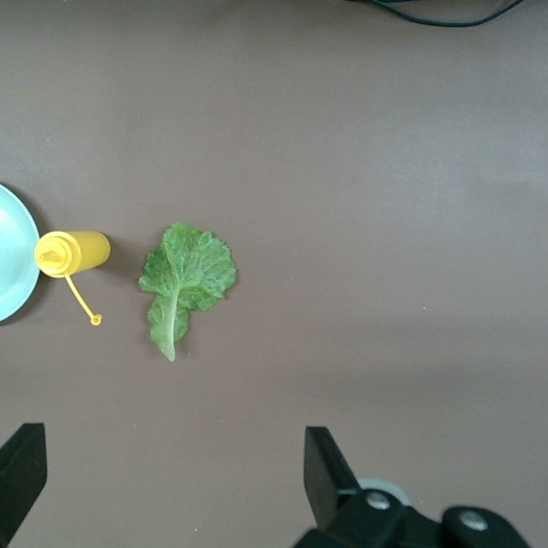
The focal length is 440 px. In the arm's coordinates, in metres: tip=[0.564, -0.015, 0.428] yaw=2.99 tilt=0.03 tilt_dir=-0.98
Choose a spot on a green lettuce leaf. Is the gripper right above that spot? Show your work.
Green lettuce leaf: at (186, 280)
Going straight down, the gripper lands at: (204, 292)
Error right in the picture ≈ -0.022 m
Error up in the picture ≈ 0.016 m
Picture right, in the arm's axes = (cos(yaw), sin(yaw)) = (cos(2.99), sin(2.99)) = (-0.989, 0.151)
Picture up, in the arm's axes = (-sin(yaw), cos(yaw)) = (-0.151, -0.989)
Move = error right × picture right + error up × picture up = -0.022 × (-0.989, 0.151) + 0.016 × (-0.151, -0.989) = (0.019, -0.019) m
Target = tip + move = (0.564, -0.015) + (0.019, -0.019) = (0.583, -0.034) m
Distance to move = √(0.019² + (-0.019)²) = 0.027 m
Lined up (within 0.02 m)? 0.027 ≥ 0.02, so no
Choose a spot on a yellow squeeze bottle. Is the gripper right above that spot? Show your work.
Yellow squeeze bottle: at (72, 251)
Going straight down, the gripper lands at: (204, 292)
Error right in the picture ≈ -0.128 m
Error up in the picture ≈ 0.059 m
Picture right, in the arm's axes = (cos(yaw), sin(yaw)) = (cos(2.99), sin(2.99)) = (-0.989, 0.151)
Picture up, in the arm's axes = (-sin(yaw), cos(yaw)) = (-0.151, -0.989)
Move = error right × picture right + error up × picture up = -0.128 × (-0.989, 0.151) + 0.059 × (-0.151, -0.989) = (0.118, -0.078) m
Target = tip + move = (0.564, -0.015) + (0.118, -0.078) = (0.682, -0.093) m
Distance to move = √(0.118² + (-0.078)²) = 0.141 m
Lined up (within 0.02 m)? 0.141 ≥ 0.02, so no
